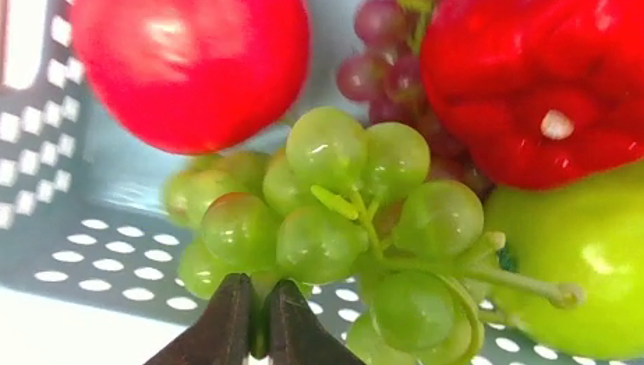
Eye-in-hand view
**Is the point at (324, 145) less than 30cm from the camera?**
Yes.

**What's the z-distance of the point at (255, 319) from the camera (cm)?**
I'd say 13cm.

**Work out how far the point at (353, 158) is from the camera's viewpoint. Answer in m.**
The camera is 0.15m from the point at (353, 158).

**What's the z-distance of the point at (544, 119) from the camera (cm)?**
Looks like 18cm.

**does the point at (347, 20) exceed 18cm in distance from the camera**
Yes.

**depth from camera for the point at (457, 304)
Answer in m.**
Close to 0.15m.

